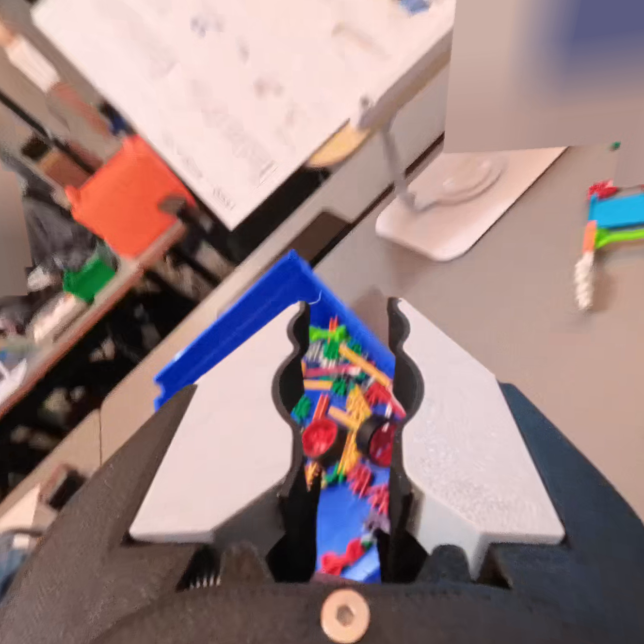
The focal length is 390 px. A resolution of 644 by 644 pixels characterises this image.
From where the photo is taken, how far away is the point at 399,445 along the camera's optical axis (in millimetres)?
75

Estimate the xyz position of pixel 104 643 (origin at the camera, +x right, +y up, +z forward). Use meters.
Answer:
(-0.026, -0.039, 0.047)

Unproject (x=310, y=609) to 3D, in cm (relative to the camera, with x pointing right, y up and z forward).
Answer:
(-0.1, -3.7, 4.8)

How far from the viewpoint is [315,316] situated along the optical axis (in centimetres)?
47.0

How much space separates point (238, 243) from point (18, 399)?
4.304 feet

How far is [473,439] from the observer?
75 millimetres

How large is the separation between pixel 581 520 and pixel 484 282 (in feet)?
1.16

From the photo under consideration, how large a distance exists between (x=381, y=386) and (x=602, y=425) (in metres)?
0.18

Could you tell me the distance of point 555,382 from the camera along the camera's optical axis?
0.945ft

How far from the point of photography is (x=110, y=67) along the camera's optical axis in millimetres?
391

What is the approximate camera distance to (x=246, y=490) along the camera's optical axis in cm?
6.8

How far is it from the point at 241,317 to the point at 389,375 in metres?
0.19

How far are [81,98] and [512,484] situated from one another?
542.3 cm

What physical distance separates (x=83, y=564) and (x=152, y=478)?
16 millimetres

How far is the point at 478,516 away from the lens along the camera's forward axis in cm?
6.1

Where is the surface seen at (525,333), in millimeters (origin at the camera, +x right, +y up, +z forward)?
(177, -11, 326)

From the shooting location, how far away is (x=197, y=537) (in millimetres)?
62

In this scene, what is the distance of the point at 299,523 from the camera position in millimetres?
296
